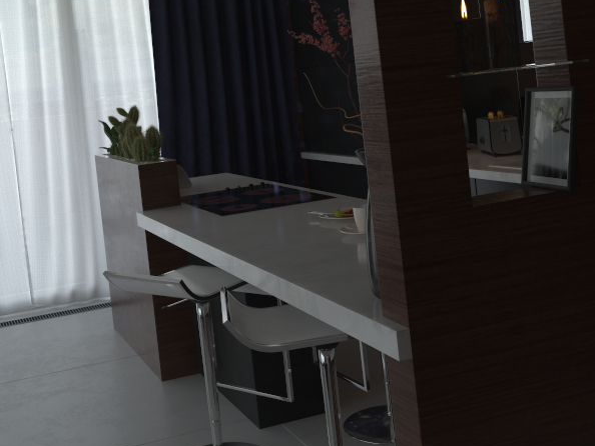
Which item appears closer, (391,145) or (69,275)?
(391,145)

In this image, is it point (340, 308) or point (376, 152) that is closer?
point (376, 152)

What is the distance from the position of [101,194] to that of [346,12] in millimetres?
1753

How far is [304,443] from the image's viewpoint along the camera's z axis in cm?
325

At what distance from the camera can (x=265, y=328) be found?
239cm

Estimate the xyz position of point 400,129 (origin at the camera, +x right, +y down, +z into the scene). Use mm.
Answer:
(205, -188, 1782)

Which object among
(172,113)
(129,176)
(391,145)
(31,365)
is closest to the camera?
(391,145)

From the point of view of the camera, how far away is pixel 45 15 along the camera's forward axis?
5.28m

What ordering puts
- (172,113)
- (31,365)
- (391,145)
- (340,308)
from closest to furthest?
(391,145)
(340,308)
(31,365)
(172,113)

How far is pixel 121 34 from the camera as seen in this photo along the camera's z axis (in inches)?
217

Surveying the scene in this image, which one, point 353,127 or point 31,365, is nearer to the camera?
point 31,365

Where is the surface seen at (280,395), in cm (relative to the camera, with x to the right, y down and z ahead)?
(-6, 58, 316)

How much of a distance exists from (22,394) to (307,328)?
7.00ft

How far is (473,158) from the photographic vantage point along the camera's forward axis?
15.1 ft

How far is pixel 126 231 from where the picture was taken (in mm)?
4269

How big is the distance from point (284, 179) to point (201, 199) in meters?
2.04

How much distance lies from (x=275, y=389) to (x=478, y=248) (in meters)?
1.69

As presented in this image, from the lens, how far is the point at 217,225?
3305 mm

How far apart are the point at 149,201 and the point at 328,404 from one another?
67.4 inches

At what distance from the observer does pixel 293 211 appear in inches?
136

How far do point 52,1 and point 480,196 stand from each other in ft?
13.4

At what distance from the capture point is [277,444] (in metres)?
3.26

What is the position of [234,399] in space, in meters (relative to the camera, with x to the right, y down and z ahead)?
(-0.25, 0.69, 3.64)
